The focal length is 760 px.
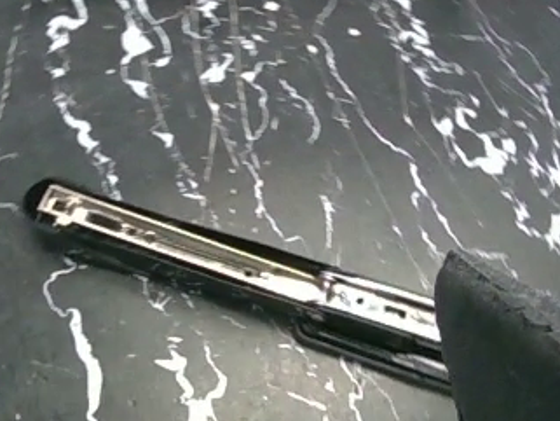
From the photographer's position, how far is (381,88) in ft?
1.343

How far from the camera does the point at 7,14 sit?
40.7 cm

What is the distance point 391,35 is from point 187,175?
142mm

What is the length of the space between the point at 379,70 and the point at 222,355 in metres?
0.176

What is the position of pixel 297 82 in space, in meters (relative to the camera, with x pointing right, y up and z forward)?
(0.009, 0.069, 0.406)

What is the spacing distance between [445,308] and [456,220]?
24.3cm

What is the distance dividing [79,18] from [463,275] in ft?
1.089

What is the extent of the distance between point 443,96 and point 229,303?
0.162 m

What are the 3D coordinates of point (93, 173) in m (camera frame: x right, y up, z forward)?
(-0.095, 0.019, 0.375)

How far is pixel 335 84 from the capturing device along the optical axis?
40.8cm

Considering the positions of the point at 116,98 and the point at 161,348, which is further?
the point at 116,98

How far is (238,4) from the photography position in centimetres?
42.3

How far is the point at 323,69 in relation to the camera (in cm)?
41.1

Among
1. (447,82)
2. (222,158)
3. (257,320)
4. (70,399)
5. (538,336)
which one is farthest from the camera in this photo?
(447,82)

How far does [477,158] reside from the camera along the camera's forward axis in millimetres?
398

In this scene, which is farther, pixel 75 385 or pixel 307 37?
pixel 307 37

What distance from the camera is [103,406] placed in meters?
0.333

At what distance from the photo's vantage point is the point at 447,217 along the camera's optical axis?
384mm

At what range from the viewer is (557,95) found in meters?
0.418

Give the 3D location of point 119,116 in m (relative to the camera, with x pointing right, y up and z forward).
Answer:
(-0.085, 0.050, 0.389)

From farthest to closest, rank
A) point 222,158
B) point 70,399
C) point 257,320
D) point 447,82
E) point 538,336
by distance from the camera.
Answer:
point 447,82 > point 222,158 > point 257,320 > point 70,399 > point 538,336

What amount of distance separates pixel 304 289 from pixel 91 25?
0.193 metres

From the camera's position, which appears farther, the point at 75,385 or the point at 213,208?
the point at 213,208
